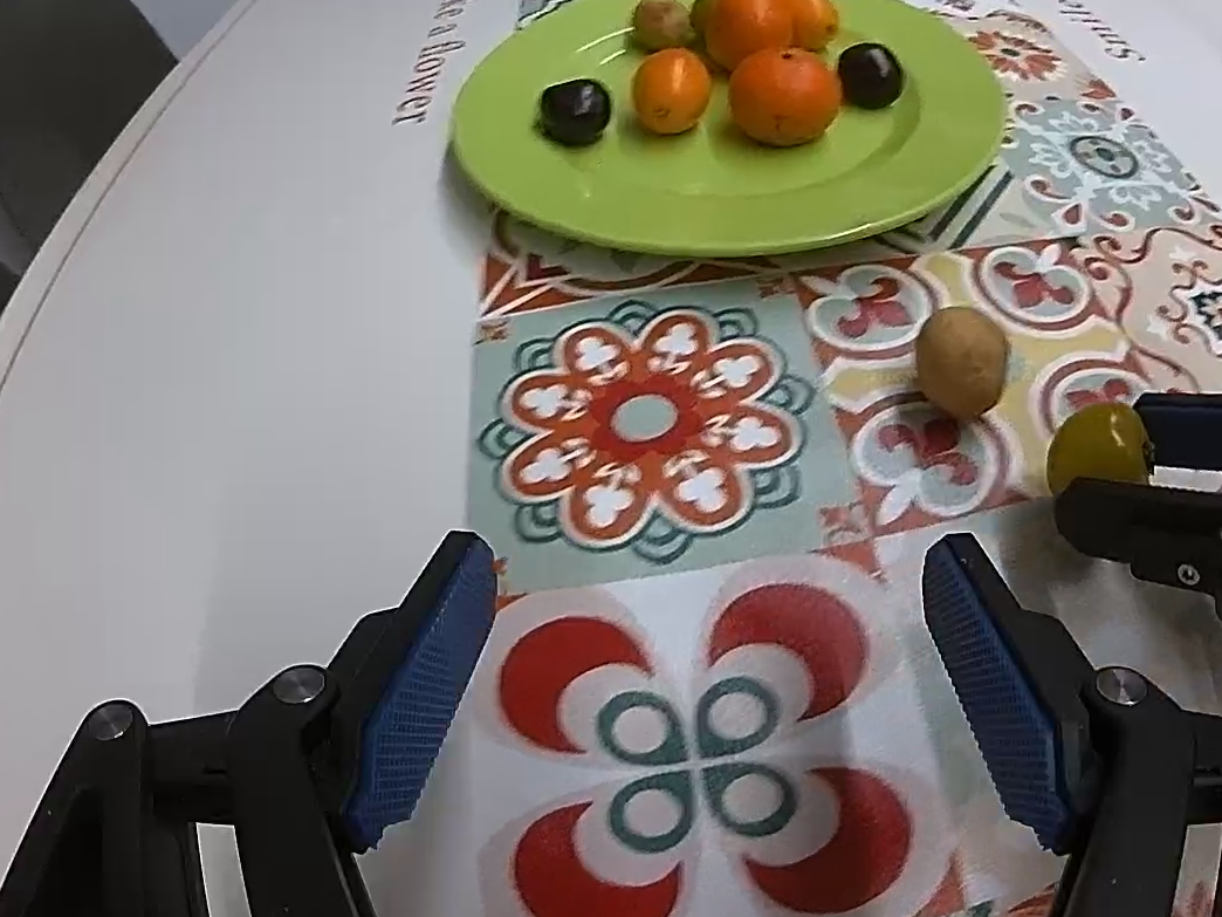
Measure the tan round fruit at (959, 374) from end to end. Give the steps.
Physical span ≈ 3.0 cm
Endpoints: (955, 421), (966, 306)
Span in pixels = √((966 − 955)² + (421 − 306)²) = 116 px
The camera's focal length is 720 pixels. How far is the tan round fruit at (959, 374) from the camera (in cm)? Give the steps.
Distance = focal length × physical span / span in pixels = 720 × 3.0 / 116 = 18.6 cm
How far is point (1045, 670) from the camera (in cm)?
7.8
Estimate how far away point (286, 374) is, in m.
0.210
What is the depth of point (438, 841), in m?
0.123
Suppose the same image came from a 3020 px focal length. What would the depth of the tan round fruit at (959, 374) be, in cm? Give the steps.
Distance = focal length × physical span / span in pixels = 3020 × 3.0 / 116 = 78.1 cm
